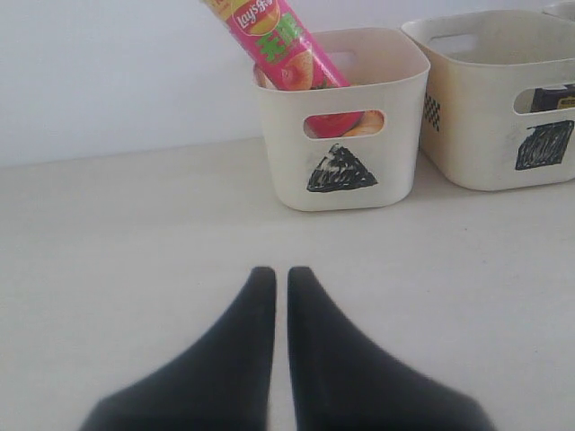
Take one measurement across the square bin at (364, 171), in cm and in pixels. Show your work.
Actual span: about 15.6 cm
Opposite edges: (262, 126), (422, 113)
Apparent span = sqrt((422 - 262)^2 + (126 - 113)^2) = 161 px
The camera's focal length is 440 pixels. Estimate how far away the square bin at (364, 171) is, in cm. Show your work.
Depth = focal length * actual span / apparent span = 440 * 15.6 / 161 = 42.6 cm
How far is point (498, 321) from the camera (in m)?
0.336
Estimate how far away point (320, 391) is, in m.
0.058
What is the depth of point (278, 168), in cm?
46.2
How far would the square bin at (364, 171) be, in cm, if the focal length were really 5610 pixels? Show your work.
Depth = focal length * actual span / apparent span = 5610 * 15.6 / 161 = 543.6 cm
